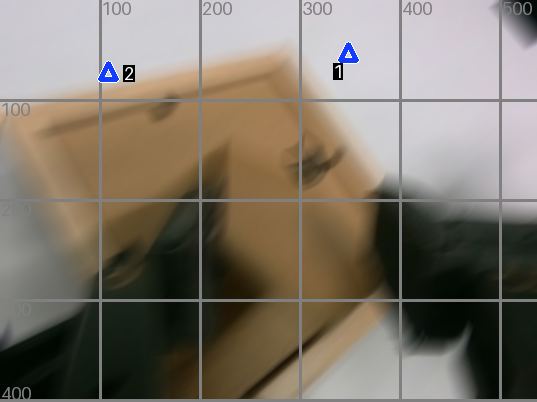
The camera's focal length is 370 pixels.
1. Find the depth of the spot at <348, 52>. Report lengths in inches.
9.7 inches
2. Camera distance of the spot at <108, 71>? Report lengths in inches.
6.5 inches
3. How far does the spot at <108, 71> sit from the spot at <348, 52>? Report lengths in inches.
6.2 inches
